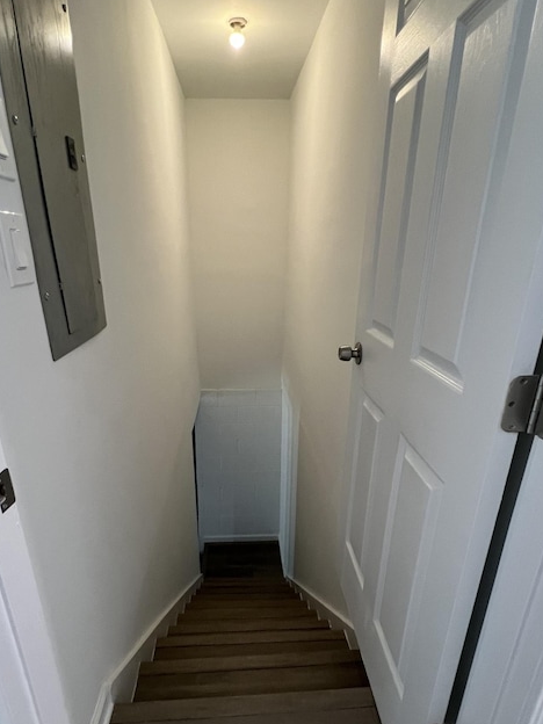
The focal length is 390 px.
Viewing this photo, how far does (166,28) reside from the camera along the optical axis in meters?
2.18

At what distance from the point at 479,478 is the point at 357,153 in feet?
4.13

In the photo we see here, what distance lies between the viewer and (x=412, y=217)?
920mm

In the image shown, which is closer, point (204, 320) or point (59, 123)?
point (59, 123)

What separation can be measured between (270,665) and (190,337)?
222 centimetres

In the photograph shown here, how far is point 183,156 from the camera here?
117 inches

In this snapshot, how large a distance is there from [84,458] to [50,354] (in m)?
0.31

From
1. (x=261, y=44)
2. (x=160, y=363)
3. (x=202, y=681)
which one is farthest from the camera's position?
(x=261, y=44)

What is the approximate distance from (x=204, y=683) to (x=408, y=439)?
46.8 inches

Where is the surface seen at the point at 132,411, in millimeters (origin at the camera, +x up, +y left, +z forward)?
(-192, 524, 1436)

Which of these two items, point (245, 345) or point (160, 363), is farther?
point (245, 345)

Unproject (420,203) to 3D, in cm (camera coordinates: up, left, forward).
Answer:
(33, -31, 88)

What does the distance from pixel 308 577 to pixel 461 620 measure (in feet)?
7.26

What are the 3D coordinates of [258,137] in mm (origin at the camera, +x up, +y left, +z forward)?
(1738, 120, 3233)

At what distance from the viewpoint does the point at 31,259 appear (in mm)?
745

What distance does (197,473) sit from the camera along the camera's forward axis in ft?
12.9

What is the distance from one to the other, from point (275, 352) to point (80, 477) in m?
2.91

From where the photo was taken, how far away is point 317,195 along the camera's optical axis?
2.20 m

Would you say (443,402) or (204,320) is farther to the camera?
(204,320)

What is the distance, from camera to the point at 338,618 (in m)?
1.87

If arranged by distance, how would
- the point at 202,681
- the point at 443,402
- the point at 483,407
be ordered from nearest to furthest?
1. the point at 483,407
2. the point at 443,402
3. the point at 202,681

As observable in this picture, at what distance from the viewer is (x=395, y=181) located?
103cm

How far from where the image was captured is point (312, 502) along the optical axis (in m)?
2.51
